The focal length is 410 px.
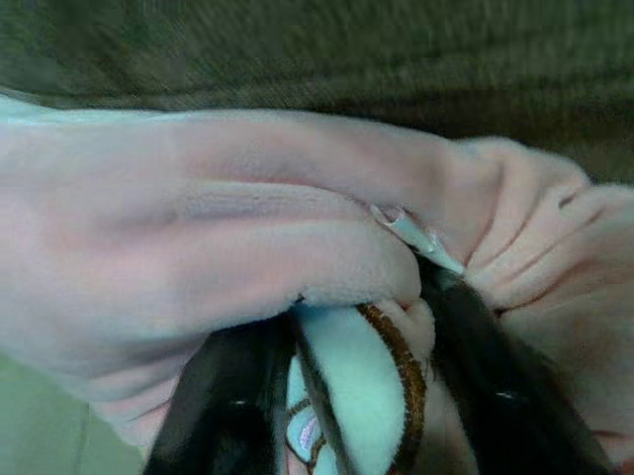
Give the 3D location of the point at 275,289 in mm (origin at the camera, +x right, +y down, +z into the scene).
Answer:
(-7, 8, 65)

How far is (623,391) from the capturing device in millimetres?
73

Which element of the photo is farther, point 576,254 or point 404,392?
point 576,254

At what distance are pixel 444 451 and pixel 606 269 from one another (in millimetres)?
51

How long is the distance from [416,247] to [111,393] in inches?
3.34

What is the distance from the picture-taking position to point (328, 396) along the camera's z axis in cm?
6.7

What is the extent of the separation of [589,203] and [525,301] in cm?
2.5

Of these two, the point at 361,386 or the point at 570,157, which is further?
the point at 570,157

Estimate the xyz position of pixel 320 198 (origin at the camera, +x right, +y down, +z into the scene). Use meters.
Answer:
(0.001, -0.007, 0.072)

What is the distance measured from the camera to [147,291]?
0.214ft

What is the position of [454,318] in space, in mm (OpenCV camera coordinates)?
(24, 14, 70)

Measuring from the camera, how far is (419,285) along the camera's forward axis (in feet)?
0.24

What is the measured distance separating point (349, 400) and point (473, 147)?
2.23 inches

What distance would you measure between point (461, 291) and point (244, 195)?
0.04m

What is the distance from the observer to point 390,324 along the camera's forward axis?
66mm

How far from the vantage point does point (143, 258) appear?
0.219ft

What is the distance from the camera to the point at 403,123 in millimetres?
83

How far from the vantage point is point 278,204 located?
6.9 centimetres

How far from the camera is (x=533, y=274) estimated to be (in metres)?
0.09

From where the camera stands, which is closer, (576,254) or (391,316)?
(391,316)

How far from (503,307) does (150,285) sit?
74mm
